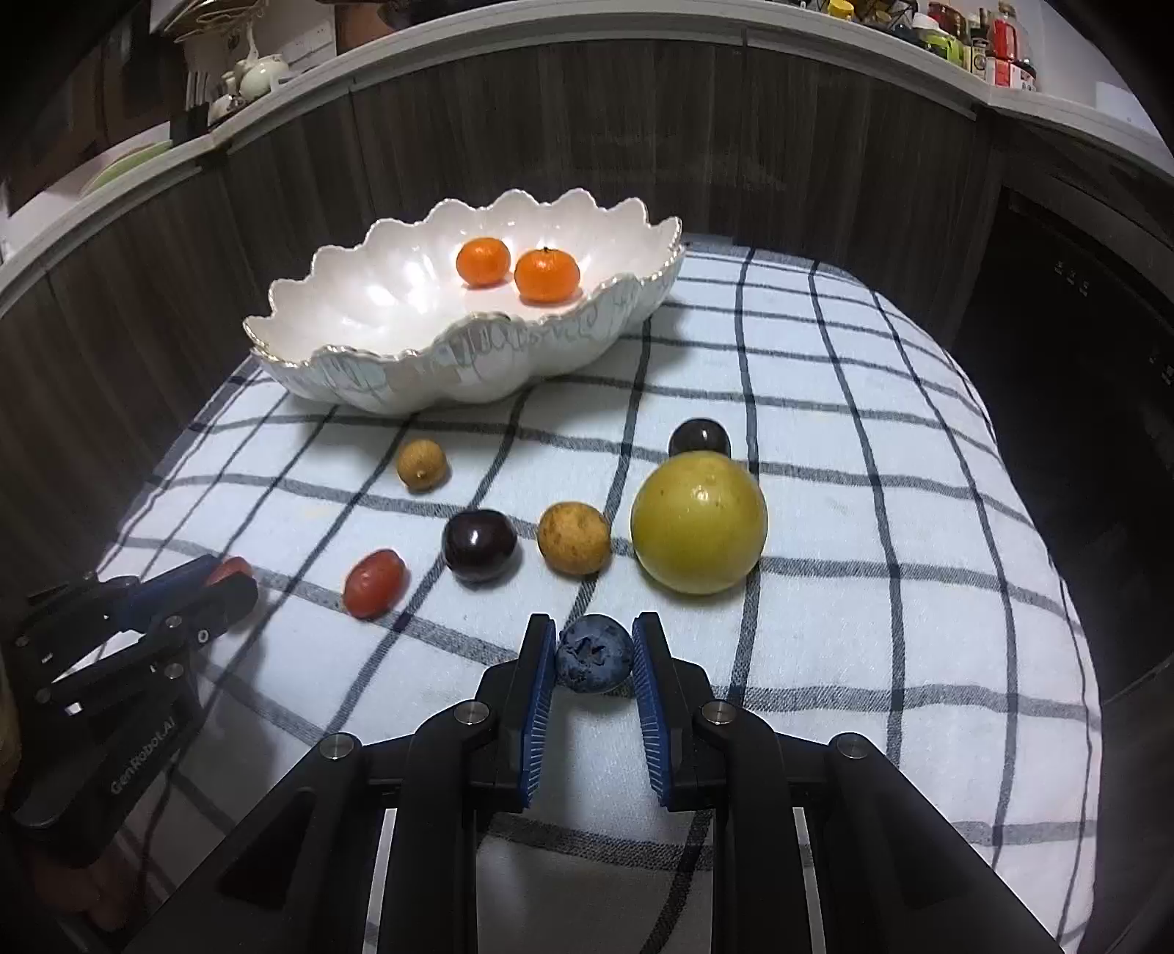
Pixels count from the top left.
1. For a 8.8 cm opening, is the larger smooth yellow-green round fruit narrow enough? Reply YES or NO.
YES.
2. What distance separates the blue-checked white cloth near (907, 610) from the larger smooth yellow-green round fruit near (698, 511), in centimeters? Digits only.
9.6
